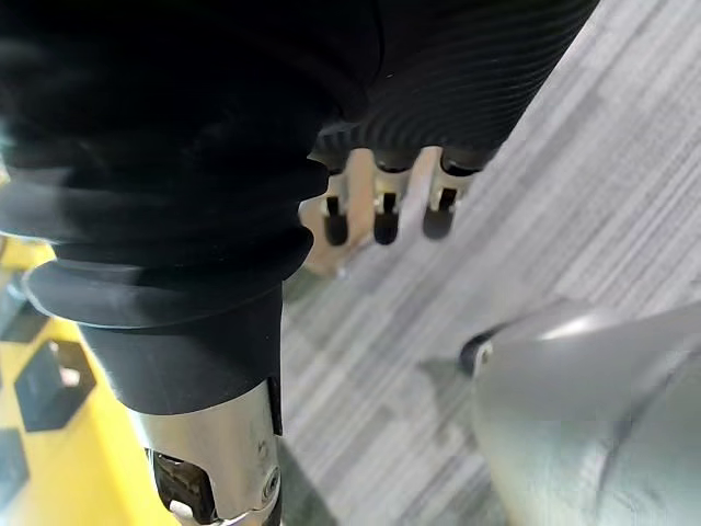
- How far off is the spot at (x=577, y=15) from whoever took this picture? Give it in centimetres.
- roughly 6.1 cm
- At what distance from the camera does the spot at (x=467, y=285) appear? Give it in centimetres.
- roughly 52.6 cm
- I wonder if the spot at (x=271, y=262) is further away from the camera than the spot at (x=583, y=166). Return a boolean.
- false
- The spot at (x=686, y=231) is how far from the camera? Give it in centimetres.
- roughly 44.0 cm
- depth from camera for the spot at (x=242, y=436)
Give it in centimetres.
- roughly 7.3 cm
